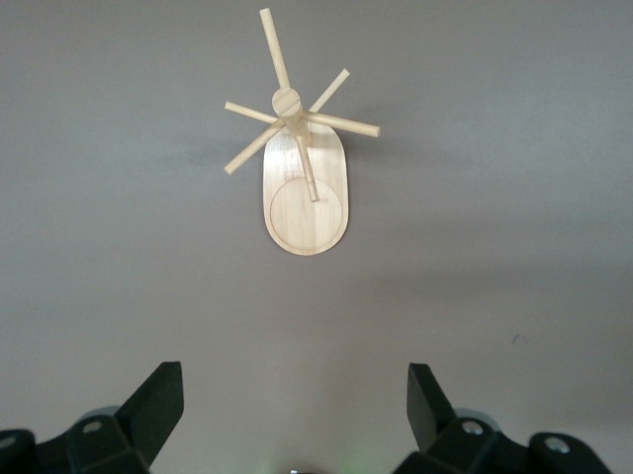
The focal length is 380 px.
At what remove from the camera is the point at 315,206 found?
625 mm

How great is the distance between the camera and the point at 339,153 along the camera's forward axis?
61.1cm

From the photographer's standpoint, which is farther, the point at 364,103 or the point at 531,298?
the point at 531,298

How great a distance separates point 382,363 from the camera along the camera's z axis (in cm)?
67.7

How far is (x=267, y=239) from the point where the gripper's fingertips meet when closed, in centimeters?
49.1

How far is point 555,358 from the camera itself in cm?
67.1

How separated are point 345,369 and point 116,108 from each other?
585mm

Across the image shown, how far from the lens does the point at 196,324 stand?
26.34 inches

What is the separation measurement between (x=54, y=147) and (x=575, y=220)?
0.870 m

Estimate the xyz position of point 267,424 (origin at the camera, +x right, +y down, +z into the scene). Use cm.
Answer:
(-9.5, 33.5, 69.7)

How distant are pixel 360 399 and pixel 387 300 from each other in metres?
0.190

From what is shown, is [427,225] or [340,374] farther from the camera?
[340,374]

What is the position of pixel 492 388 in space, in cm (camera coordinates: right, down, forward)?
(30.9, 26.4, 68.1)

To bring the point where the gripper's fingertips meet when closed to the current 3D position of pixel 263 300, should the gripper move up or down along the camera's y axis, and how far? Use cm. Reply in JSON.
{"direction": "down", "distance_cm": 4.0}

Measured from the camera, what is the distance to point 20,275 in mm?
657

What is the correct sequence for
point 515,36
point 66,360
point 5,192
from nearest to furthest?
point 515,36 → point 5,192 → point 66,360

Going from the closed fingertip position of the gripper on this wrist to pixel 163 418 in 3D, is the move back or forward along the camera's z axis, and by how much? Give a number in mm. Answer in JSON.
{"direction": "back", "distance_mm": 31}

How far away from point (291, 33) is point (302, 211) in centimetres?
28.0

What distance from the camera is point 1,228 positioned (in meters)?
0.645

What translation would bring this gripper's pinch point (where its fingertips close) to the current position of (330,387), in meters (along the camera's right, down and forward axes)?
(0.030, 0.200, 0.520)

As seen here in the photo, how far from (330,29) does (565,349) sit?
67.0 centimetres

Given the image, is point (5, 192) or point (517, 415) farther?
point (517, 415)

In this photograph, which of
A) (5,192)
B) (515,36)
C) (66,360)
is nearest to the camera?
(515,36)

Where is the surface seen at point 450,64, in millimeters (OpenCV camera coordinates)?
(206, -279, 600)

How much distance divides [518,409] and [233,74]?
2.491ft

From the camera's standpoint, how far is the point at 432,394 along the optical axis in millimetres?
125

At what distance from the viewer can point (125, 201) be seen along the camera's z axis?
63.7 cm
